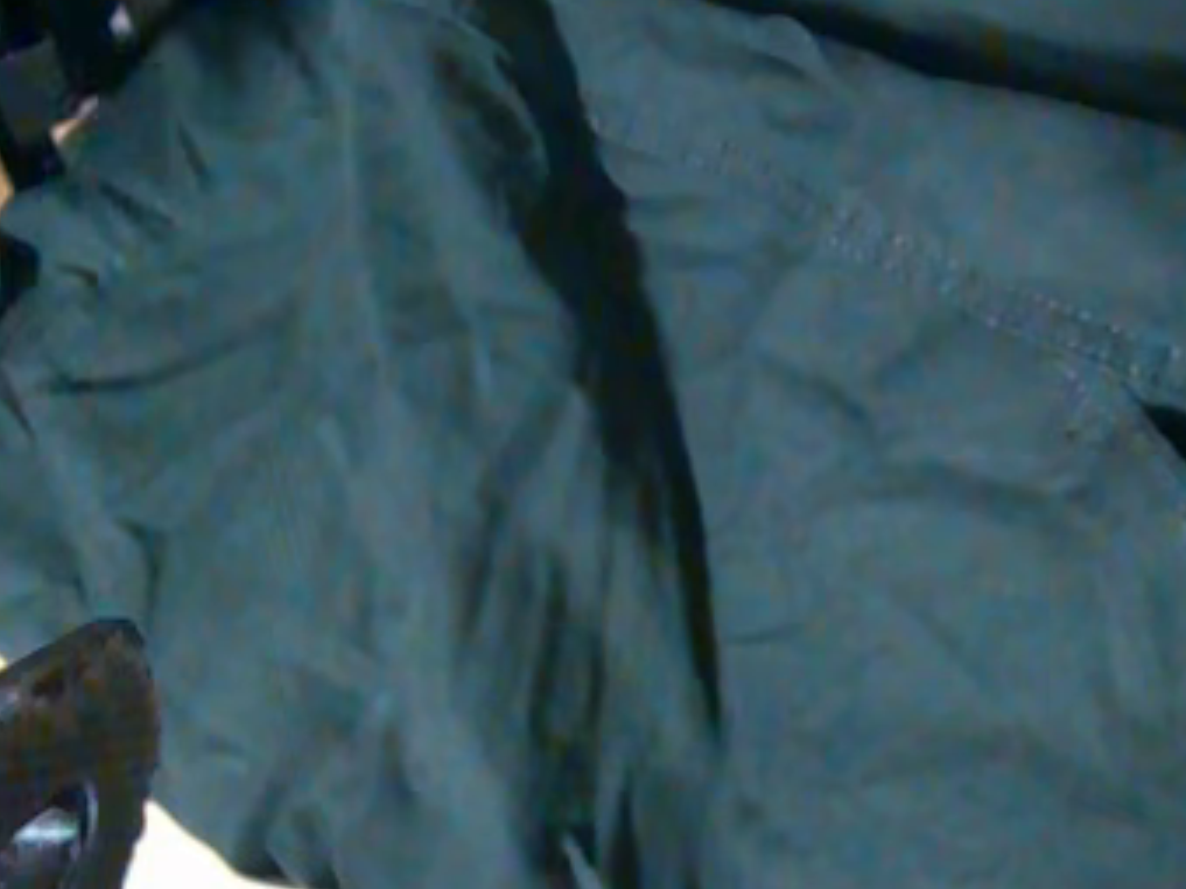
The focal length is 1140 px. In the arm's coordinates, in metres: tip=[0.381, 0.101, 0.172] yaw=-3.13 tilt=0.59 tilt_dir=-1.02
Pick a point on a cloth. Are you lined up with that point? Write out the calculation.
Cloth: pixel (925, 442)
Spot straight below the gripper: (949, 508)
Error right in the image ≈ -0.006 m
Error up in the image ≈ 0.014 m
Image right, in the arm's axes = (cos(yaw), sin(yaw)) = (cos(-3.13), sin(-3.13)) = (-1.000, -0.012)
Image up, in the arm's axes = (-sin(yaw), cos(yaw)) = (0.012, -1.000)
Move = error right * image right + error up * image up = -0.006 * (-1.000, -0.012) + 0.014 * (0.012, -1.000) = (0.006, -0.014) m
Target = tip + move = (0.381, 0.101) + (0.006, -0.014) = (0.387, 0.087) m
Distance to move = sqrt(0.006^2 + (-0.014)^2) = 0.015 m
Lined up (within 0.02 m)? 0.015 < 0.02, so yes
